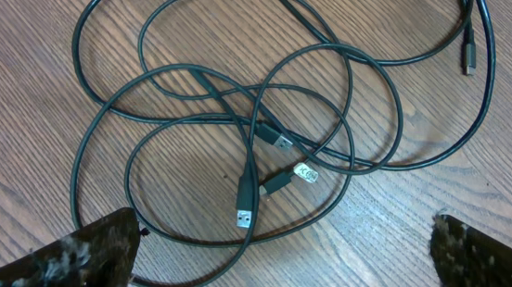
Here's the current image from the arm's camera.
Is the separation between the small plug seen at (268,133) and the tool tip below 13 in?
Answer:
Yes
